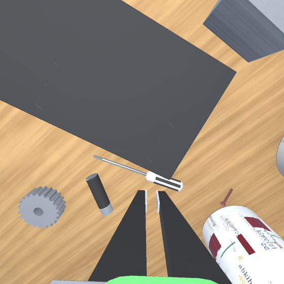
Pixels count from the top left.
- depth of the screwdriver
(in cm) Leave out the unit.
= 17
